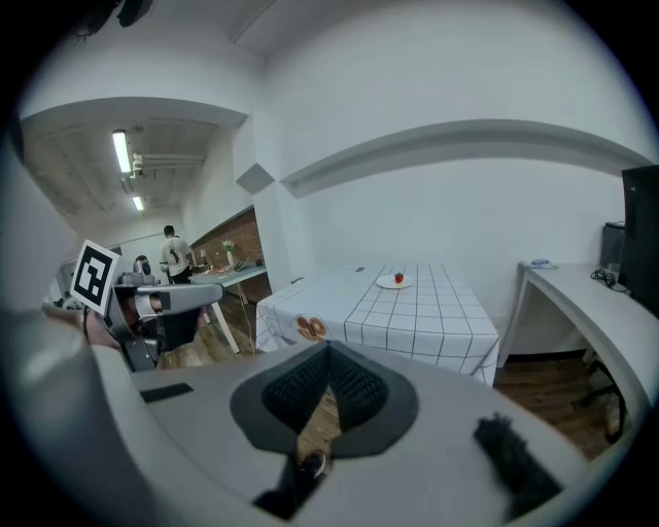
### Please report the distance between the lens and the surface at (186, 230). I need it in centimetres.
Approximately 383.1 cm

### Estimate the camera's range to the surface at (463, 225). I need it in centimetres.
Approximately 67.7 cm

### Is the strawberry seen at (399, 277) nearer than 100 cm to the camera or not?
Yes

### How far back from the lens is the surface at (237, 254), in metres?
Approximately 2.173 m

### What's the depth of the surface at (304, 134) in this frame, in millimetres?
Approximately 899 mm

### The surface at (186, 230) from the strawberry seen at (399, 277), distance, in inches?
Approximately 232.8 in

